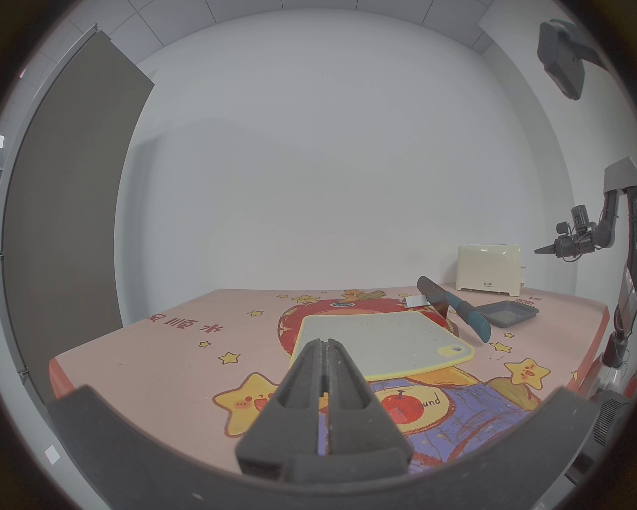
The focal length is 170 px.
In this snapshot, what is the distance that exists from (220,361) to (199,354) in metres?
0.041

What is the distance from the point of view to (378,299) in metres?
0.477

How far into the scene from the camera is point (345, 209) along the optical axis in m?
0.615

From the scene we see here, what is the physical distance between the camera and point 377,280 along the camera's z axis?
2.033 ft

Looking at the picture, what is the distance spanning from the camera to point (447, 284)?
59.9cm

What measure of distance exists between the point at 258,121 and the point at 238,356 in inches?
32.69

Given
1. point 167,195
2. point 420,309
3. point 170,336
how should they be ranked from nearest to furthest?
point 170,336 → point 420,309 → point 167,195

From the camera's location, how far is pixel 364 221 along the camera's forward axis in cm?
61.6

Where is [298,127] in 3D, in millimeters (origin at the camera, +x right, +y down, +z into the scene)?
(-79, -522, 605)

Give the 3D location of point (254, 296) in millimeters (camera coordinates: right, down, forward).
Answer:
(-201, 132, 527)

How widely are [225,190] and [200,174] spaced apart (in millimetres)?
160

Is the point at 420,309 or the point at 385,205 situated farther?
the point at 385,205

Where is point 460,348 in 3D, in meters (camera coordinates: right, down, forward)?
(0.205, 0.135, 0.184)

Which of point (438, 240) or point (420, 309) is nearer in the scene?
point (420, 309)

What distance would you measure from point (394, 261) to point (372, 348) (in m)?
0.461

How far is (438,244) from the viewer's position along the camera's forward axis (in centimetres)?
61.8

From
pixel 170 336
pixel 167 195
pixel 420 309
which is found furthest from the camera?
pixel 167 195

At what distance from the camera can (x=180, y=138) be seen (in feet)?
1.976

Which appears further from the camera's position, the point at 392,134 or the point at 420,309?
the point at 392,134

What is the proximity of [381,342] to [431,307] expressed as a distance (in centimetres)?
21.9

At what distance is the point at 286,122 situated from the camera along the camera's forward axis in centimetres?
60.4

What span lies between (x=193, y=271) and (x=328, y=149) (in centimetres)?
72.8

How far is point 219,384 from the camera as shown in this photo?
0.146 metres
